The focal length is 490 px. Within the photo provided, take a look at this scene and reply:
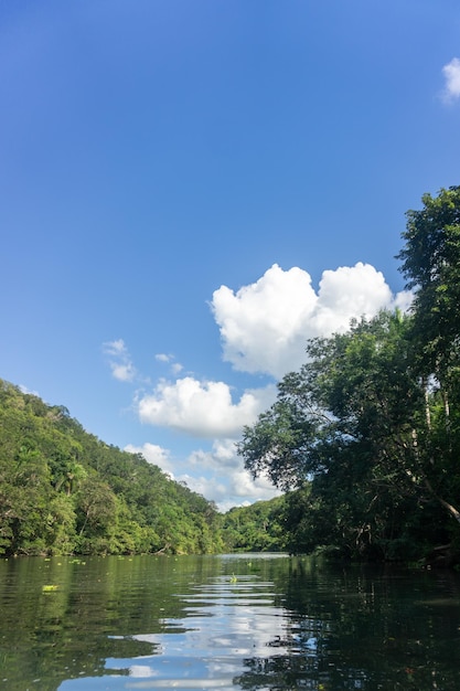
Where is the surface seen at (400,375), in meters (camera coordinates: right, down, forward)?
(9.18, 1.63, 26.44)

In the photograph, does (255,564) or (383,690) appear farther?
(255,564)

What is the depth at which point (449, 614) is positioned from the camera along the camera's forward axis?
10000 mm

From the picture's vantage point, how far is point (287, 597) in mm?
14047

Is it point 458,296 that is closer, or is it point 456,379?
point 458,296

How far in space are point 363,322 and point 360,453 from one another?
44.9 feet

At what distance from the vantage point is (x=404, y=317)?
36625mm

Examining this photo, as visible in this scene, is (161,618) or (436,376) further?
(436,376)

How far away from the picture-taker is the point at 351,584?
18.2 m

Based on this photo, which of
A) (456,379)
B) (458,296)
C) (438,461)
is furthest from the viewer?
(438,461)

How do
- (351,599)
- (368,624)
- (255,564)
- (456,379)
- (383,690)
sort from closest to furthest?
(383,690)
(368,624)
(351,599)
(456,379)
(255,564)

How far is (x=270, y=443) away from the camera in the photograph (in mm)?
36656

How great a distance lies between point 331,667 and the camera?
19.2ft

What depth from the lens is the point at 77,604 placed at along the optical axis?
11.9 metres

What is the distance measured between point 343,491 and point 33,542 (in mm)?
43427

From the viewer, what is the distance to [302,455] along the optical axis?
118ft

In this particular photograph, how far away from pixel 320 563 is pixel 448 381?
81.8 feet

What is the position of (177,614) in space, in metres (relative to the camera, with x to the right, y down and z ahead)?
(-1.13, 5.73, 10.49)

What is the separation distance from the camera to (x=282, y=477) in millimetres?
37844

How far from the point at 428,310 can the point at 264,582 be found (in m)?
13.1

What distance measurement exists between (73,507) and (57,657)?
76.8 m

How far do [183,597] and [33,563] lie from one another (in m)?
29.1

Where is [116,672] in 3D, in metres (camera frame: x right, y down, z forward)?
(-1.28, 3.70, 5.56)
